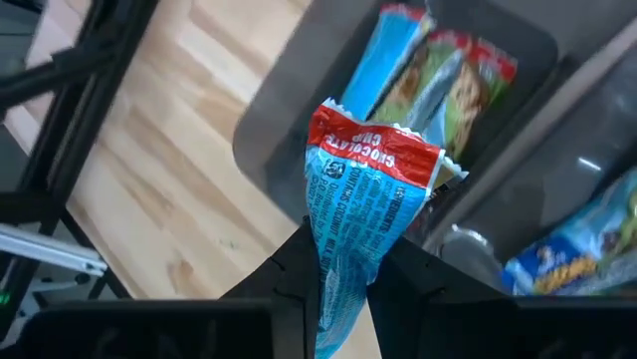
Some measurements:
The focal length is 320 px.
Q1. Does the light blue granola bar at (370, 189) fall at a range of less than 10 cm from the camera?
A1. yes

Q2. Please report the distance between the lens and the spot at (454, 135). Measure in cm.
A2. roughly 20.7 cm

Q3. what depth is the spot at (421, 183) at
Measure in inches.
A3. roughly 2.8 in

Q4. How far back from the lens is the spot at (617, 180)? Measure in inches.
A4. roughly 7.3 in

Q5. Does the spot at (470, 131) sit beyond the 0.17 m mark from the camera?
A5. yes

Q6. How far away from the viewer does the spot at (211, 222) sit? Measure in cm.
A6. roughly 33.0 cm

